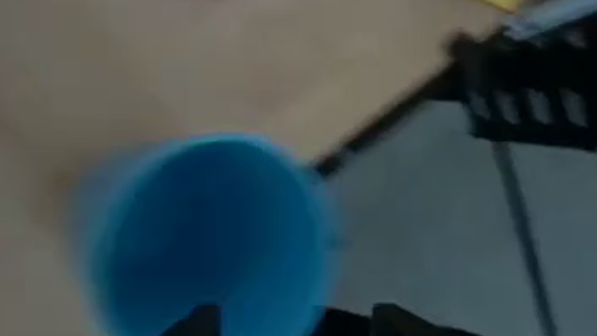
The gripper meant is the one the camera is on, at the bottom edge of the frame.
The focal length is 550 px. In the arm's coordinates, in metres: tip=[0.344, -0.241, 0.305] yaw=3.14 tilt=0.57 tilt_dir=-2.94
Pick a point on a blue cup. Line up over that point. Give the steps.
Blue cup: at (203, 212)
Going straight down, the gripper lands at: (73, 204)
Gap right in the image ~ 0.029 m
Gap up in the image ~ 0.005 m
Image right, in the arm's axes = (cos(yaw), sin(yaw)) = (cos(3.14), sin(3.14)) = (-1.000, 0.002)
Image up, in the arm's axes = (-sin(yaw), cos(yaw)) = (-0.002, -1.000)
Move = gap right * image right + gap up * image up = 0.029 * (-1.000, 0.002) + 0.005 * (-0.002, -1.000) = (-0.029, -0.005) m
Target = tip + move = (0.344, -0.241) + (-0.029, -0.005) = (0.315, -0.246) m
Distance to move = sqrt((-0.029)**2 + (-0.005)**2) = 0.029 m
Lined up to begin with (within 0.02 m)? 0.029 >= 0.02, so no
